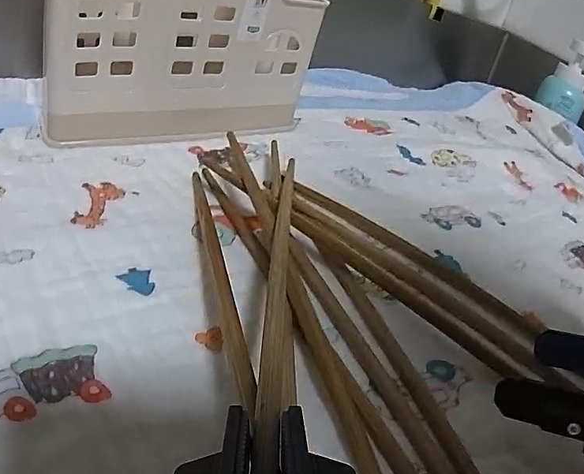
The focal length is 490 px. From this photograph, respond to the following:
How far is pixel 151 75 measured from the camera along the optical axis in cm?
28.7

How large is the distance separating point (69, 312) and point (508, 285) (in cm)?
24.5

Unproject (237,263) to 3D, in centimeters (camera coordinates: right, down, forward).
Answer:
(-2.6, 1.3, 23.4)

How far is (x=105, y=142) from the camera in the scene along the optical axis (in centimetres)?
29.8

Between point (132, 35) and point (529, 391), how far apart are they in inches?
11.00

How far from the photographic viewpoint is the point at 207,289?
21.5 centimetres

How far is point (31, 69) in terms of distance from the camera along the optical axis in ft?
1.08

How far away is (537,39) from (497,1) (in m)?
0.08

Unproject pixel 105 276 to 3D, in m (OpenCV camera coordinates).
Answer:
(-0.083, 0.016, 0.205)

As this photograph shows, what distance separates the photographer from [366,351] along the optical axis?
0.20 metres

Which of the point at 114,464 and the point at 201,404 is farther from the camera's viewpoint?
the point at 201,404

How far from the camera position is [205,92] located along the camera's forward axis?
1.034ft

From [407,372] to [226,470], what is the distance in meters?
0.13

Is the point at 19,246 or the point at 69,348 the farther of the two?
the point at 19,246

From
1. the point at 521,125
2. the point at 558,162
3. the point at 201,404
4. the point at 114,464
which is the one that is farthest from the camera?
the point at 521,125

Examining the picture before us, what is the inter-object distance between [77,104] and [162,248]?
12.5 cm

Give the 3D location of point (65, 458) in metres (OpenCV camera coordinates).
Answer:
(-0.074, 0.071, 0.133)

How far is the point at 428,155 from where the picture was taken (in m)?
0.41

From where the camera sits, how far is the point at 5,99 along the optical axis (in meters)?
0.31

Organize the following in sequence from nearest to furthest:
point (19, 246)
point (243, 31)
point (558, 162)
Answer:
point (19, 246) → point (243, 31) → point (558, 162)

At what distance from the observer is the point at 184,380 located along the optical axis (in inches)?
6.77

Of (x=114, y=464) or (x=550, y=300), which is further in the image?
(x=550, y=300)

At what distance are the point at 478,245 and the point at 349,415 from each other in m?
0.18
